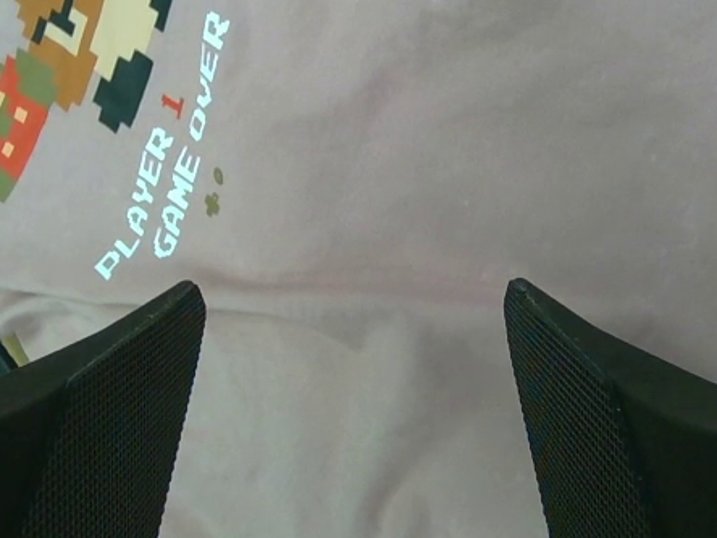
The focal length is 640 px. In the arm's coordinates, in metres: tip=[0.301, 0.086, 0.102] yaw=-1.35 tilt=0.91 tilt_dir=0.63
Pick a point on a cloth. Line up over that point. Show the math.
Cloth: at (377, 71)
Where the gripper would land: (472, 252)
Gap right in the picture ≈ -0.037 m
Gap up in the picture ≈ 0.068 m
Picture right, in the arm's axes = (cos(yaw), sin(yaw)) = (cos(-1.35), sin(-1.35)) = (0.219, -0.976)
Picture up, in the arm's axes = (-sin(yaw), cos(yaw)) = (0.976, 0.219)
Move = gap right × picture right + gap up × picture up = -0.037 × (0.219, -0.976) + 0.068 × (0.976, 0.219) = (0.058, 0.051) m
Goal = tip + move = (0.301, 0.086) + (0.058, 0.051) = (0.359, 0.137) m
Length of the move = √(0.058² + 0.051²) = 0.077 m
Lined up to begin with (within 0.02 m)? 0.077 ≥ 0.02, so no
